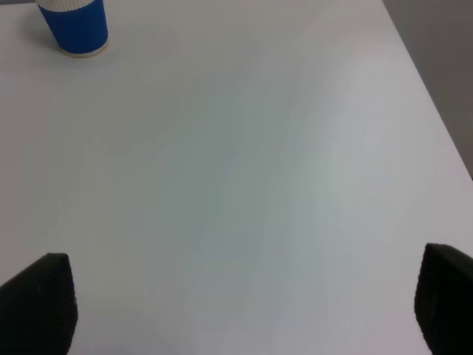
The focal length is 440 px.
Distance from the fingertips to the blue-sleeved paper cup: 429 mm.
